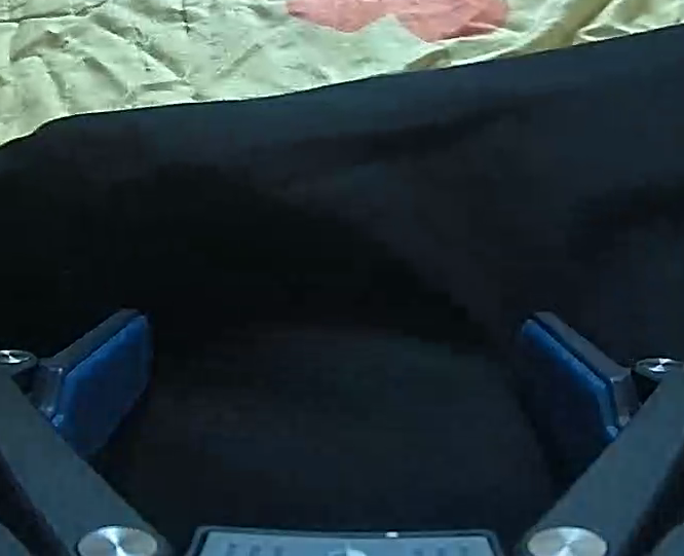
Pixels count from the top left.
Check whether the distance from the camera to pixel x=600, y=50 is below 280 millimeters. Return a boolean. True
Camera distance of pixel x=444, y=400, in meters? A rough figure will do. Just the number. 0.15
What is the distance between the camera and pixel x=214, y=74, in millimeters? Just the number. 235
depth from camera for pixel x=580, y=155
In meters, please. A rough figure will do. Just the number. 0.17
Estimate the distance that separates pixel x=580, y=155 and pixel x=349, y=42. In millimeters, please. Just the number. 96
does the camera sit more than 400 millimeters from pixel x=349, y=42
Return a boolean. False
